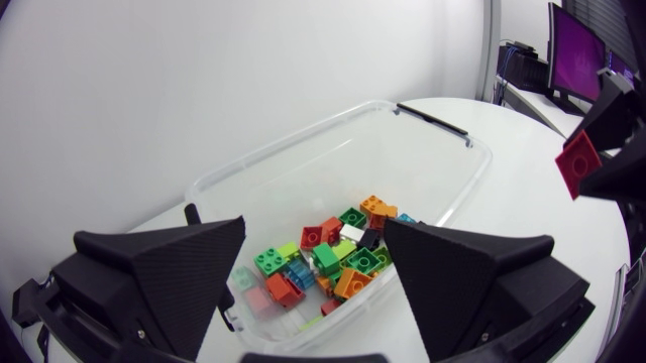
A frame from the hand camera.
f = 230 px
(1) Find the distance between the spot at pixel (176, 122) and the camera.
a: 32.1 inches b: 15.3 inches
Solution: b
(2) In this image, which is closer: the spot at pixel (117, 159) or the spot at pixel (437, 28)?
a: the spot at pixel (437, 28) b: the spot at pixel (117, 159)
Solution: b
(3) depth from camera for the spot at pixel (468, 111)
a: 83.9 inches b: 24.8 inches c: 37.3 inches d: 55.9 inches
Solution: b
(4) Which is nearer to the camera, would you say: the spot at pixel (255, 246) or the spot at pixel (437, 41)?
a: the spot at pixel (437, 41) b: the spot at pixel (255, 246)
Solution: b
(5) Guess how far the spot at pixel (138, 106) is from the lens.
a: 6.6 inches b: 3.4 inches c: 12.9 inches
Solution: c
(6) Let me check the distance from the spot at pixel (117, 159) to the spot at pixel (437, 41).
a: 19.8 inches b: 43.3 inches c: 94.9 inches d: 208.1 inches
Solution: b
